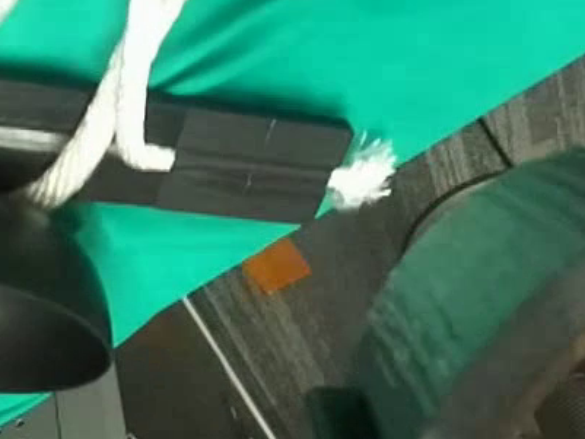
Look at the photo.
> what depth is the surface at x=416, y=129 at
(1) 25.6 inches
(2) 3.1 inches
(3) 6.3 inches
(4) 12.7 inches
(1)
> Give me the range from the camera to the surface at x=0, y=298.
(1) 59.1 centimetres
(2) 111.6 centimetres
(1)
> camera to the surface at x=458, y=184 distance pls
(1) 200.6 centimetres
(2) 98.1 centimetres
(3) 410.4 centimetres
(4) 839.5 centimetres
(1)
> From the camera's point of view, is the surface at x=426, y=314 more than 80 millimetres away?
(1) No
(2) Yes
(2)
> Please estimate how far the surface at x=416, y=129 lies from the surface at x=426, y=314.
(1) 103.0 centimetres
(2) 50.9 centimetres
(2)
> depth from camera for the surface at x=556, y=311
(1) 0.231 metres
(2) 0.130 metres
(2)
